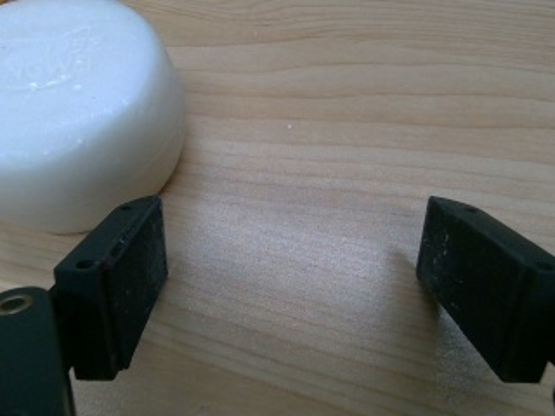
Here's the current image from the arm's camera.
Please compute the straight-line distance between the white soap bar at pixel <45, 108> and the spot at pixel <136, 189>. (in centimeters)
approximately 2.7 centimeters

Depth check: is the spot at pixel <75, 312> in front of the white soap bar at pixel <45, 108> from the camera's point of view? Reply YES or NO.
YES

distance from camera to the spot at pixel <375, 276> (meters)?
approximately 0.104 meters

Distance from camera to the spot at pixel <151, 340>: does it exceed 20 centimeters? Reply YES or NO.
NO

